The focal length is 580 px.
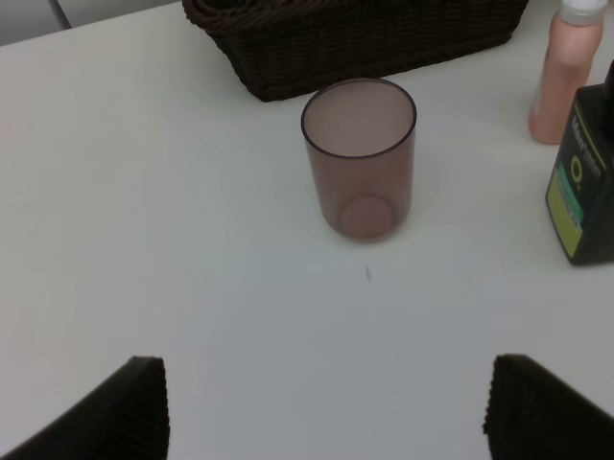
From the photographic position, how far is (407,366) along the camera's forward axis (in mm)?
346

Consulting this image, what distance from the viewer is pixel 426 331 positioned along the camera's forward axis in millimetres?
358

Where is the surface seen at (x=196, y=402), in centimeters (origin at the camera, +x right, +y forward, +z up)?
(-6.8, 34.5, -9.9)

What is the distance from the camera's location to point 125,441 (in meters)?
0.099

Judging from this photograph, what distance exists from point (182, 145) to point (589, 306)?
316 mm

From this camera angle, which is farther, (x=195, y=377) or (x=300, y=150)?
(x=300, y=150)

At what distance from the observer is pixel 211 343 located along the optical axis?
0.366 metres

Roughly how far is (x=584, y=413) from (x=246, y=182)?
14.34 inches

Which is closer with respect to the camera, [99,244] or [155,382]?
[155,382]

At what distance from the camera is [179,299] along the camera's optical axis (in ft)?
1.266

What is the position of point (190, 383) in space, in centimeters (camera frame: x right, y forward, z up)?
(-7.3, 35.2, -9.0)

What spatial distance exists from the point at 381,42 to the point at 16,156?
0.305 m

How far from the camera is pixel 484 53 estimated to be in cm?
50.0

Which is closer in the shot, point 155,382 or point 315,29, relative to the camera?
point 155,382

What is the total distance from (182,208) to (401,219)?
161 mm

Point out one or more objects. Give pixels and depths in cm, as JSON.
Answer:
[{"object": "cup", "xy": [360, 158], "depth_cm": 31.9}, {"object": "pump bottle", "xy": [583, 183], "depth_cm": 32.4}]

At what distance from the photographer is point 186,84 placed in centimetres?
50.8

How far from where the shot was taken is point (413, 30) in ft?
1.499
